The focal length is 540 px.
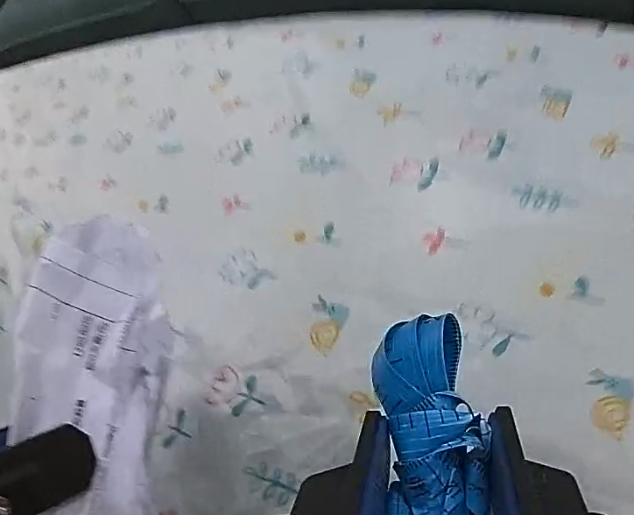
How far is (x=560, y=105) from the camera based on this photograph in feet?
0.686

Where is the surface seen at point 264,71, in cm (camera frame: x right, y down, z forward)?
(-3.3, -10.5, 29.7)

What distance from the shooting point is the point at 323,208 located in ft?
0.713

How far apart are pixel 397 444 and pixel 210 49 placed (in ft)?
1.001

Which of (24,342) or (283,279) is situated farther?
(283,279)

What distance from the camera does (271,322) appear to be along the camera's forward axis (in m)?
0.193

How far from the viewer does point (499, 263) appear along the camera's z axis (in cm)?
17.5

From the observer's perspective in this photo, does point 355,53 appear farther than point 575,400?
Yes

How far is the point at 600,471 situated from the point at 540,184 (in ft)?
0.354

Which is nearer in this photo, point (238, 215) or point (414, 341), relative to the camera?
point (414, 341)

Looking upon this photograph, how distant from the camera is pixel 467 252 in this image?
0.182 meters

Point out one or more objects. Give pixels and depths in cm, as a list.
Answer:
- bunched blue tape (433, 452): 10.2 cm

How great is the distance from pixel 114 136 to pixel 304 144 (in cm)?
14.2

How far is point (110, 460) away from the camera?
5.62 inches

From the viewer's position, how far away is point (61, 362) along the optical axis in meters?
0.141

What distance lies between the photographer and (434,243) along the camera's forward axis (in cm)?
18.9

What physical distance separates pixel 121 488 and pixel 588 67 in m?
0.250

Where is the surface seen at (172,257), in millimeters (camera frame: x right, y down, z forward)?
(-63, 0, 231)
